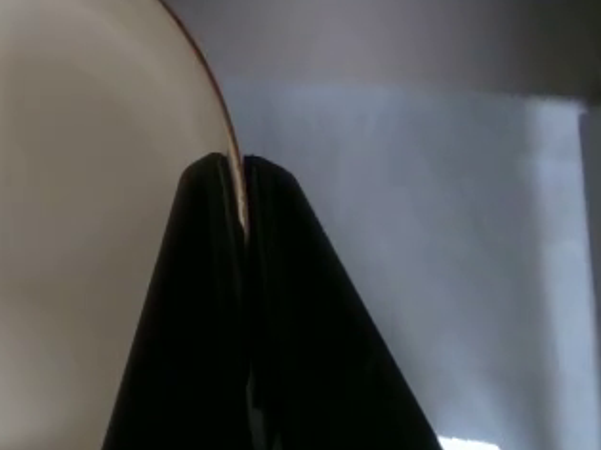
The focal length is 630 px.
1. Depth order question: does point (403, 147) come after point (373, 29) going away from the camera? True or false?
true
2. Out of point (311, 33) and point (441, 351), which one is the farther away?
point (441, 351)
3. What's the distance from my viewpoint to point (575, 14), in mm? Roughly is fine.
530 mm
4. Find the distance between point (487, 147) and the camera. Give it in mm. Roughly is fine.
660 mm
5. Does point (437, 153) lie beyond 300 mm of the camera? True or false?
true
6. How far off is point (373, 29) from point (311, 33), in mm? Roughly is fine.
51 mm
